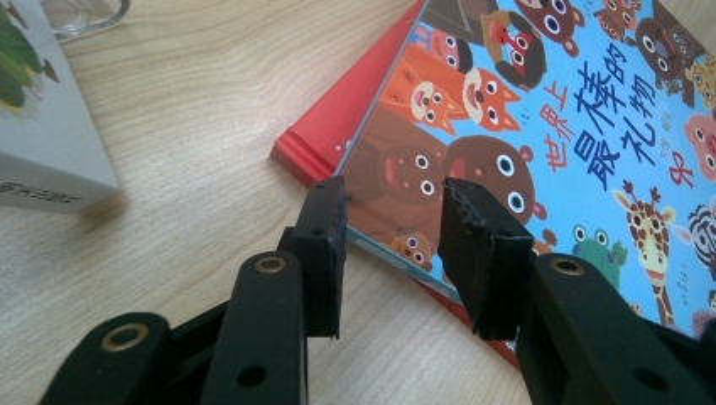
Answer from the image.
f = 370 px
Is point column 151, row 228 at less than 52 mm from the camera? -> no
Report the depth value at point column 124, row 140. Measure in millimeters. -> 116 mm
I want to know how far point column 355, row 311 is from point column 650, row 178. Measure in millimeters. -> 180 mm
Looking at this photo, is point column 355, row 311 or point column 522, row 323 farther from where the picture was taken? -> point column 355, row 311
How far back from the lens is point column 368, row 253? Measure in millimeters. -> 140 mm
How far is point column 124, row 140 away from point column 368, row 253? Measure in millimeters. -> 91 mm
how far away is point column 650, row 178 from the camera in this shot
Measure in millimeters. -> 196 mm
